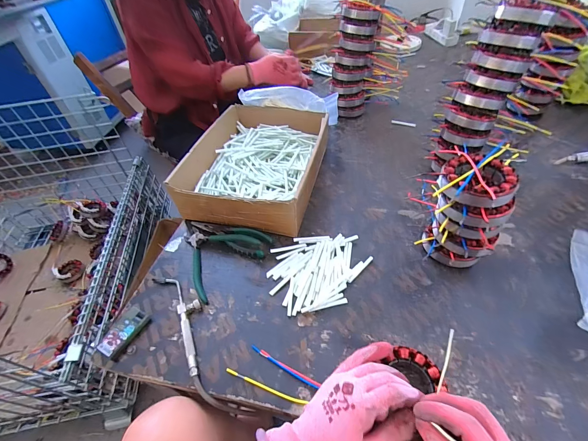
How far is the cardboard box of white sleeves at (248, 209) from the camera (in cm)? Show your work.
Edges: (165, 180), (316, 179)
True size ≈ 32.5 cm
Size in the image = √((316 − 165)² + (180 − 179)²) = 151 px
Focal length ≈ 280 px
Depth = focal length × true size / size in the image = 280 × 32.5 / 151 = 60.3 cm
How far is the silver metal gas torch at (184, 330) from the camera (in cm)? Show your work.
Edges: (159, 278), (198, 375)
True size ≈ 15.5 cm
Size in the image = √((198 − 159)² + (375 − 278)²) = 105 px
Depth = focal length × true size / size in the image = 280 × 15.5 / 105 = 41.3 cm
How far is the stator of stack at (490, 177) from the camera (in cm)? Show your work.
Edges: (440, 173), (517, 189)
True size ≈ 10.3 cm
Size in the image = √((517 − 440)² + (189 − 173)²) = 79 px
Depth = focal length × true size / size in the image = 280 × 10.3 / 79 = 36.5 cm
